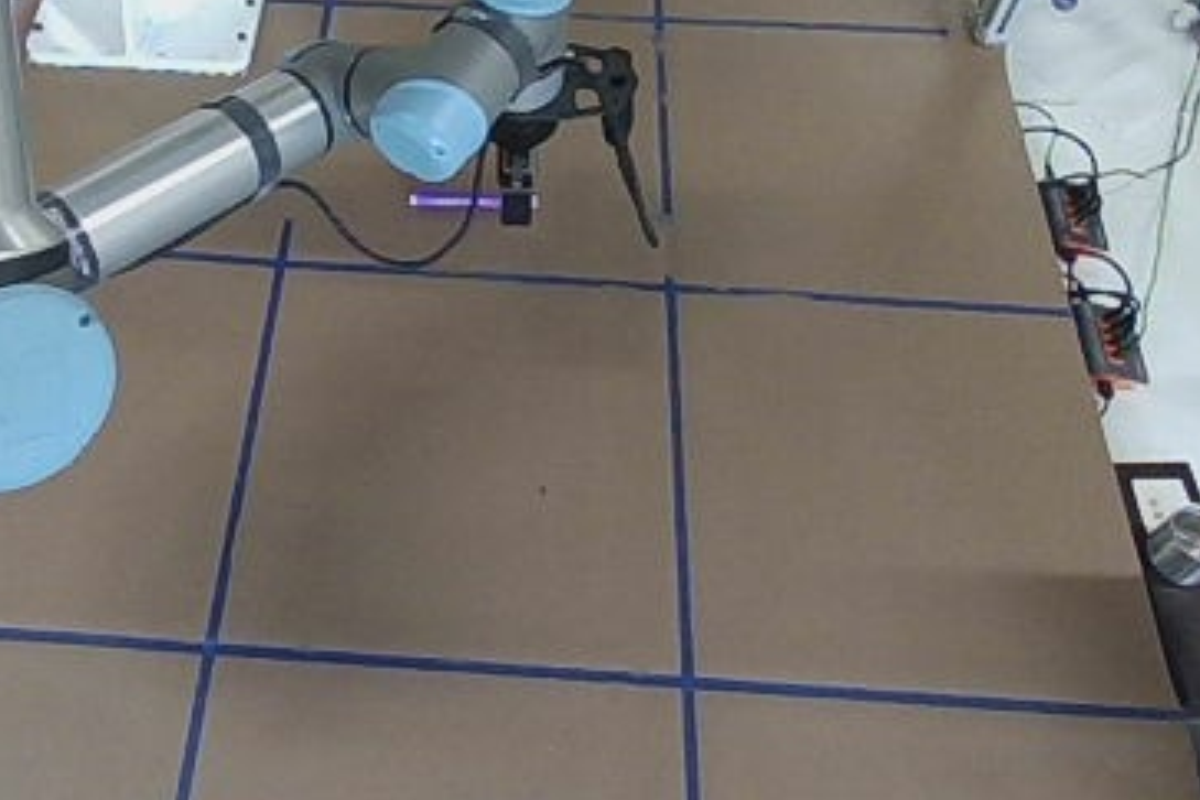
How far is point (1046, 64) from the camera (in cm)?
157.0
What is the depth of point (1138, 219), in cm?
141.8
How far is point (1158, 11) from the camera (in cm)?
163.3
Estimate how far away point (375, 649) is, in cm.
102.1
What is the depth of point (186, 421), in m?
1.150
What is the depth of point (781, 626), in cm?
103.4
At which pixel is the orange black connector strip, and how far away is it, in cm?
(1112, 328), 128.1 cm
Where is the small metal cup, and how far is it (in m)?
(1191, 547), 1.087 m
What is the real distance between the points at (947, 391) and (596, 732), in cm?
48.0
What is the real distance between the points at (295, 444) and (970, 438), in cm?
62.8
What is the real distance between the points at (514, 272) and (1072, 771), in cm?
65.1
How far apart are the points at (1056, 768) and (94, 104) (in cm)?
114.3
